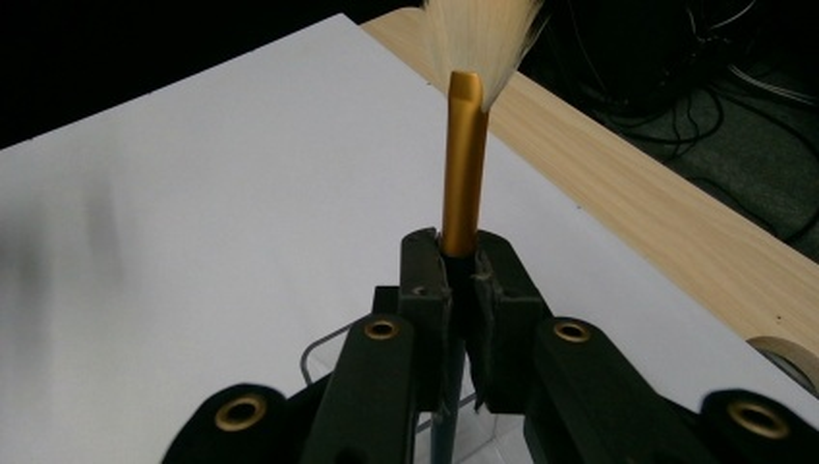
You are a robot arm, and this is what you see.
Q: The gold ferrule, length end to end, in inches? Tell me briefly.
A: close to 1.5 inches
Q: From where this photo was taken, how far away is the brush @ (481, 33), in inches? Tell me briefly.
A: Around 3.0 inches.
